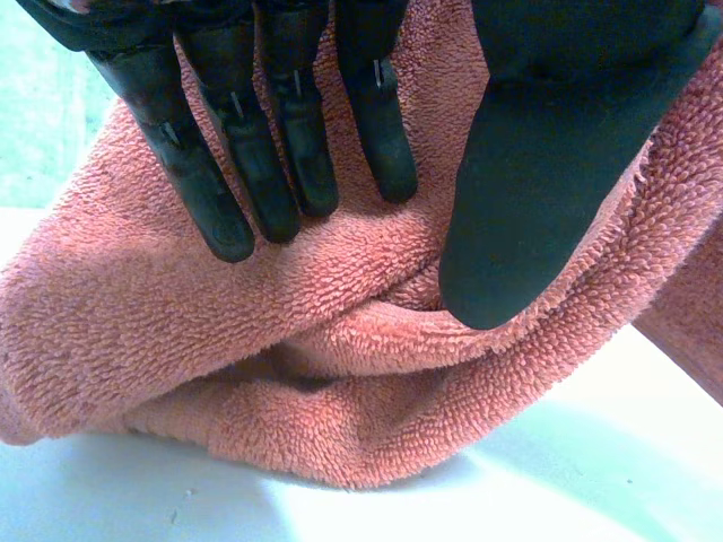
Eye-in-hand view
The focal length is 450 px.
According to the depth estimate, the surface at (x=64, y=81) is 0.527 m from the camera.
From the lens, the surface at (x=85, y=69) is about 0.535 m away.
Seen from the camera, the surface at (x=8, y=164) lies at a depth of 0.520 m.
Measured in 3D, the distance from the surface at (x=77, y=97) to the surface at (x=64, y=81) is 0.020 m.
